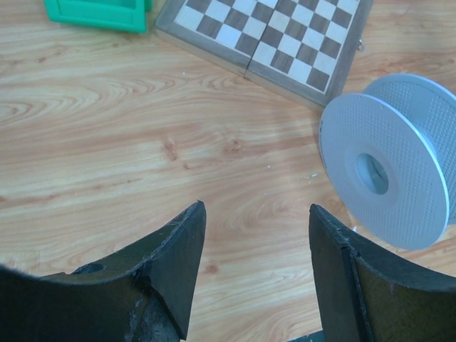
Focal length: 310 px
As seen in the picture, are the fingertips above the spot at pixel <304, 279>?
Yes.
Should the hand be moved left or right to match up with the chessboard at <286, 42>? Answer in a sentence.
Compared with the jaws, the chessboard at <286, 42> is off to the right.
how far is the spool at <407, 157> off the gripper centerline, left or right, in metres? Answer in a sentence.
The horizontal offset in the image from the tool tip to the spool at <407, 157> is 0.144 m to the right.
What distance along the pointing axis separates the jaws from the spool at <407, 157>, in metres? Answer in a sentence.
Moving straight along its axis, the tool tip reaches the level of the spool at <407, 157> after 0.119 m.
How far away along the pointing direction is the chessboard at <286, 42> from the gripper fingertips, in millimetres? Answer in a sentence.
The forward distance from the fingertips along the gripper's axis to the chessboard at <286, 42> is 366 mm.
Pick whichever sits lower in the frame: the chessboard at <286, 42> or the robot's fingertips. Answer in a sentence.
In the frame, the robot's fingertips appear lower than the chessboard at <286, 42>.
